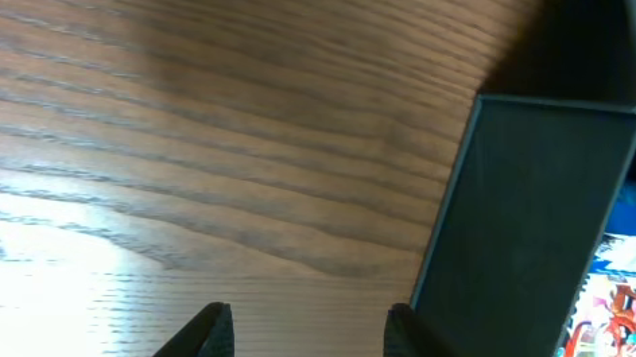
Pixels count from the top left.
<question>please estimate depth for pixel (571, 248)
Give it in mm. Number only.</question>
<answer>168</answer>
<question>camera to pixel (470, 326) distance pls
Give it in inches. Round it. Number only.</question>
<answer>8</answer>
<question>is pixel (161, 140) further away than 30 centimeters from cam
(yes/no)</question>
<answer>No</answer>
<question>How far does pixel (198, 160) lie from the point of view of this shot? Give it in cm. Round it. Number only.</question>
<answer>18</answer>
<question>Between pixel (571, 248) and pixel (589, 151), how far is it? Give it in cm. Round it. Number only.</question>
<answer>4</answer>
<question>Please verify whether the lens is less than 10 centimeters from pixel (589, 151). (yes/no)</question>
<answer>No</answer>
